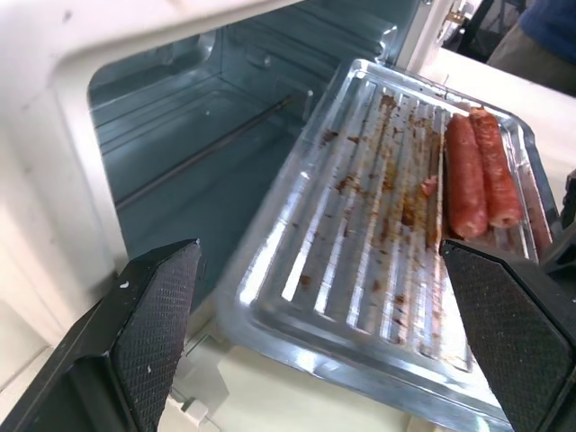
pixel (334, 18) distance from lens: 0.277 m.
pixel (352, 168) distance to camera: 0.202 m.
farther from camera (pixel (97, 242) vs pixel (454, 400)): Pixel (454, 400).
dist pixel (453, 269) to pixel (260, 77): 0.278 m.
lens-to-pixel (96, 154) distance: 0.069 m.
camera depth of pixel (260, 77): 0.324 m.
camera depth of pixel (453, 269): 0.097 m.
